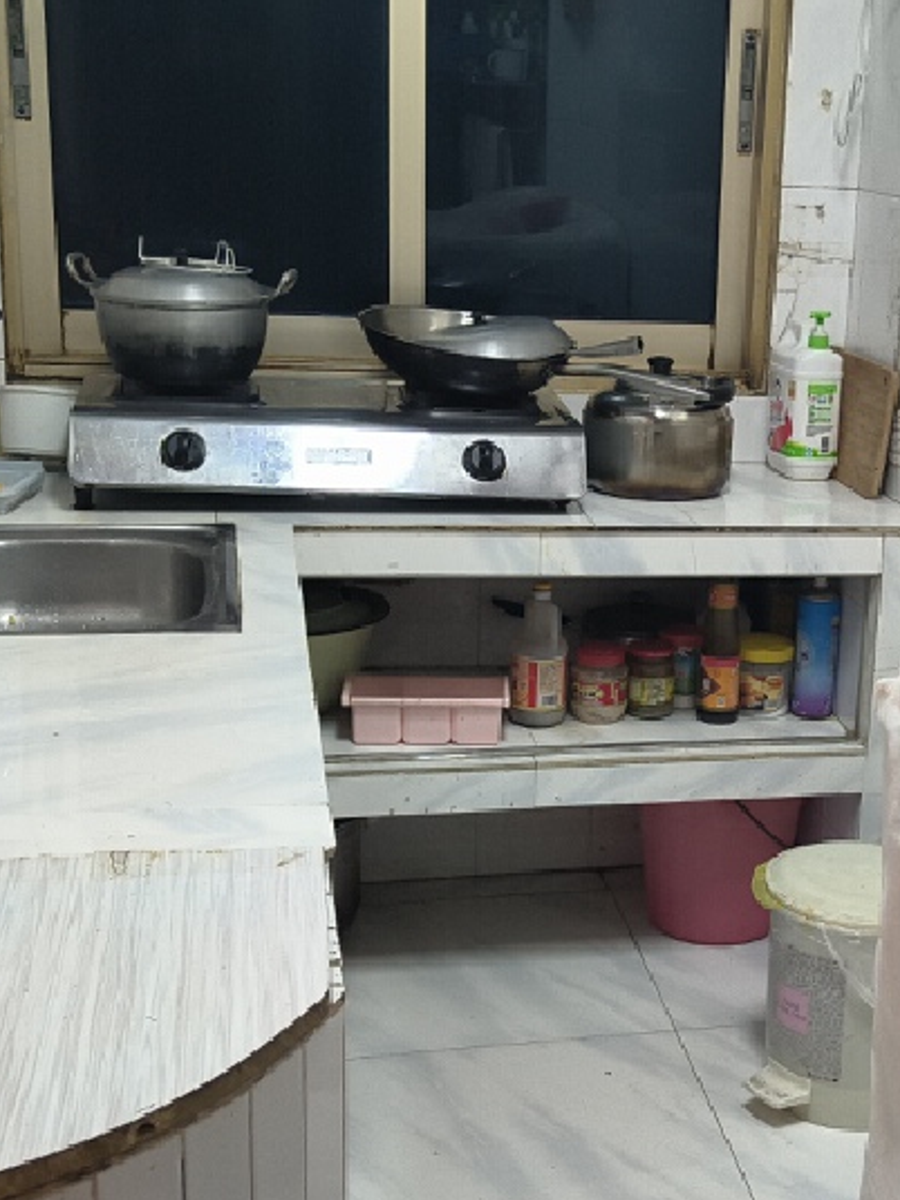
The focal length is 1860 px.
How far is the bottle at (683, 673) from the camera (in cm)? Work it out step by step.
Opposite edges: (679, 624), (693, 710)
Physical size ≈ 13.8 cm
Size in pixels = √((693 - 679)² + (710 - 624)²) = 87 px
Distance = focal length · physical size / size in pixels = 1860 · 13.8 / 87 = 295.0 cm
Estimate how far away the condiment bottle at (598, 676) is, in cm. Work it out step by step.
Opposite edges: (597, 639), (597, 724)
Physical size ≈ 13.0 cm
Size in pixels = 724 - 639 = 85 px
Distance = focal length · physical size / size in pixels = 1860 · 13.0 / 85 = 284.5 cm
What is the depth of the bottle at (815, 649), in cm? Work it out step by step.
Opposite edges: (820, 579), (812, 719)
Physical size ≈ 21.3 cm
Size in pixels = √((820 - 812)² + (719 - 579)²) = 140 px
Distance = focal length · physical size / size in pixels = 1860 · 21.3 / 140 = 283.0 cm
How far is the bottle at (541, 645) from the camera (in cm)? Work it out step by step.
Opposite edges: (541, 581), (536, 727)
Physical size ≈ 22.1 cm
Size in pixels = √((541 - 536)² + (727 - 581)²) = 146 px
Distance = focal length · physical size / size in pixels = 1860 · 22.1 / 146 = 281.5 cm
